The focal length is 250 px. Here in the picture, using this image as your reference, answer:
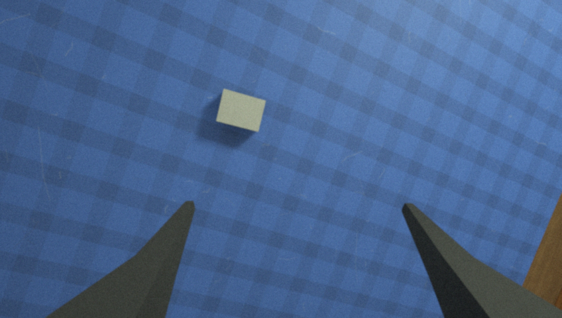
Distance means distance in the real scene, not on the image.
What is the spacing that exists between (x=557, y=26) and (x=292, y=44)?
26.4cm

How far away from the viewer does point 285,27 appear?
19.0 cm

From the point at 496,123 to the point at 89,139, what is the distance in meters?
0.344

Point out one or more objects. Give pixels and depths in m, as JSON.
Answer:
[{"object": "block", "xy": [240, 110], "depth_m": 0.176}]

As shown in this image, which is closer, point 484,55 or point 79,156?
point 79,156

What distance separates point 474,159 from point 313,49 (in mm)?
186

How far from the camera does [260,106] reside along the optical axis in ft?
0.587

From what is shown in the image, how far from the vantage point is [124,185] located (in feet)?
0.588

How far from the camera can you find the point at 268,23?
0.613ft

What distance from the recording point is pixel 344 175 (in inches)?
8.39

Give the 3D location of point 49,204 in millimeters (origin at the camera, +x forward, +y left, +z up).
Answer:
(171, 158, -31)

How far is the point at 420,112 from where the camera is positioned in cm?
22.1

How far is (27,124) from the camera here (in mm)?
163

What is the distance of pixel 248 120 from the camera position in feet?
0.585

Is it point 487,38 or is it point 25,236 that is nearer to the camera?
point 25,236

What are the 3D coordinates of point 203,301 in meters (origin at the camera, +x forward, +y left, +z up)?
(0.201, 0.062, -0.113)

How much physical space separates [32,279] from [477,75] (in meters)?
0.389
